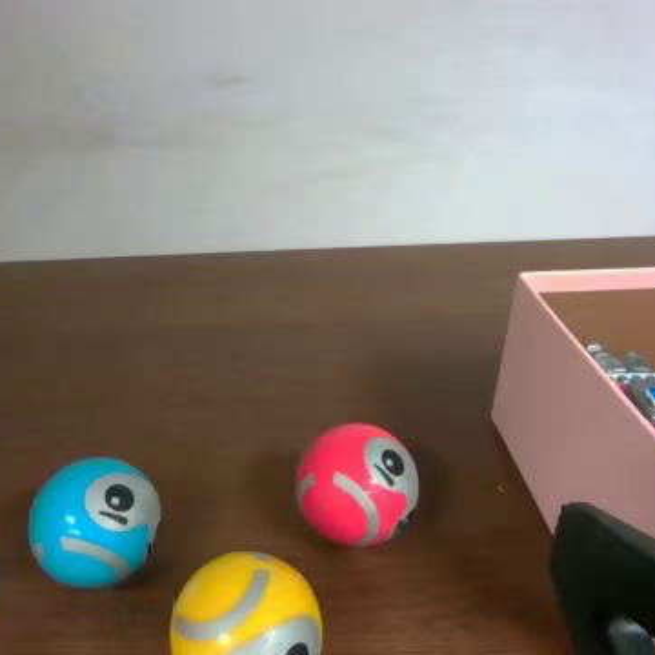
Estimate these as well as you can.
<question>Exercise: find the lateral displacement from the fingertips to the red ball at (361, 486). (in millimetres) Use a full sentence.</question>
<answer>The lateral move that lines the hand up with the red ball at (361, 486) is 39 mm right.</answer>
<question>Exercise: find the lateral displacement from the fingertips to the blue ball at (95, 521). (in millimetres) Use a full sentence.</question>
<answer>The lateral move that lines the hand up with the blue ball at (95, 521) is 76 mm left.</answer>
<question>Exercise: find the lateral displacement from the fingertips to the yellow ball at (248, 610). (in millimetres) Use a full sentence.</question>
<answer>The lateral move that lines the hand up with the yellow ball at (248, 610) is 9 mm left.</answer>
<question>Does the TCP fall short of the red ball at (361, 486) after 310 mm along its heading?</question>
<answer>No</answer>
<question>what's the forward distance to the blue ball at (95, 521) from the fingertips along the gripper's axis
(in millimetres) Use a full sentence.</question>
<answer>The axial distance from the jaws to the blue ball at (95, 521) is 118 mm.</answer>
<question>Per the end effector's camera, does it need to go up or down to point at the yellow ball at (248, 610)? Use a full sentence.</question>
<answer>In this camera frame, the fingers aim at the yellow ball at (248, 610) once they move down.</answer>
